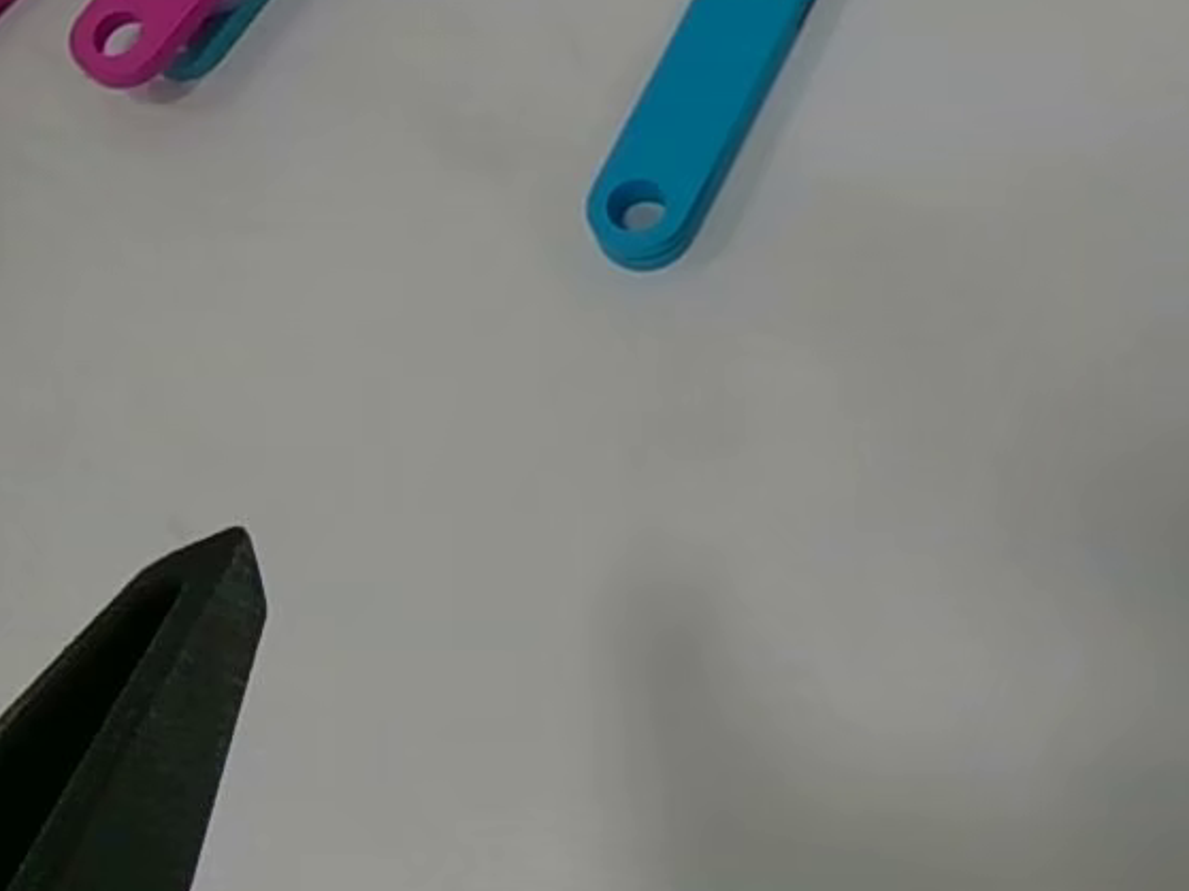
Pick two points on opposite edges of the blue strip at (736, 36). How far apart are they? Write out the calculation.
Actual size ≈ 1.9 cm
Endpoints: (686, 11), (783, 60)
Size in pixels = √((783 - 686)² + (60 - 11)²) = 109 px
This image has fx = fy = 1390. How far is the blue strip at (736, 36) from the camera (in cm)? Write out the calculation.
Depth = focal length × actual size / size in pixels = 1390 × 1.9 / 109 = 24.2 cm
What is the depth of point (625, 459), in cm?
22.7
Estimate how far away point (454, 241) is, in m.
0.242
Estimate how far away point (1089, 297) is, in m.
0.222
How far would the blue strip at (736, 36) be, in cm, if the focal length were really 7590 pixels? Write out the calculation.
Depth = focal length × actual size / size in pixels = 7590 × 1.9 / 109 = 132.3 cm
